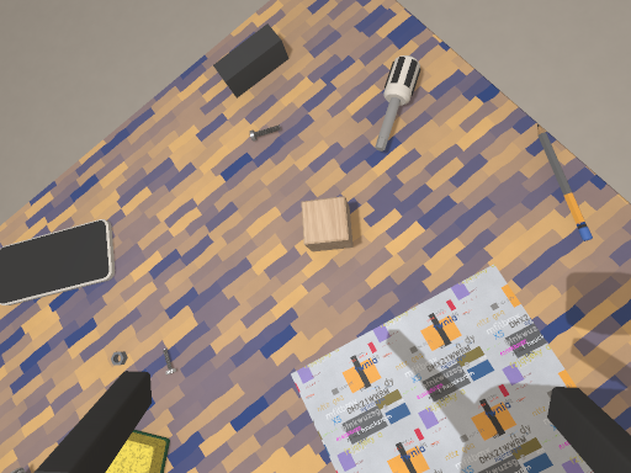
I need the actual distance from the block seen at [327, 224] to the nut seen at [116, 357], not the on-screen one. Use centimetres.
25.7 cm
Measure the phone seen at [57, 262] to the screwdriver seen at [397, 92], straight line. Use centimetres.
40.1 cm
What distance is the nut seen at [116, 357] from the camera at (centimetres)?
39.9 cm
How far is the pencil seen at [565, 185] from where the picture was taken (centimetres)?
34.6 cm
What depth does the camera see pixel [486, 240] at (centimetres)?
35.6 cm
